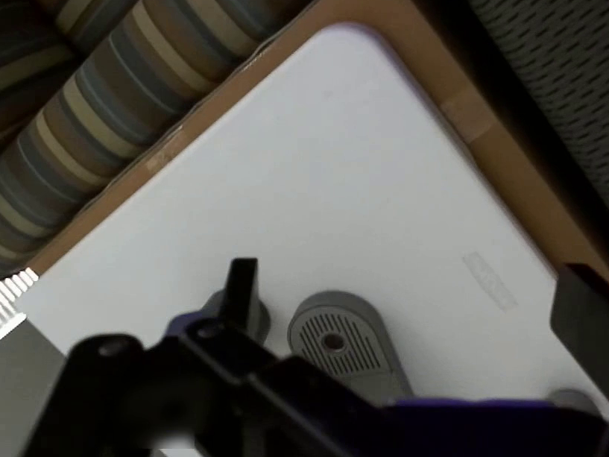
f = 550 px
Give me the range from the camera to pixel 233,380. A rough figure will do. 98 mm
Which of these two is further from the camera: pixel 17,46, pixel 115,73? Pixel 17,46
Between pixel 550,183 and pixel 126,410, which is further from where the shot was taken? Pixel 550,183
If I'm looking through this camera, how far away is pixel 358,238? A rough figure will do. 578 mm
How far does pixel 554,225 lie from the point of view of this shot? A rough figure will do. 540 mm
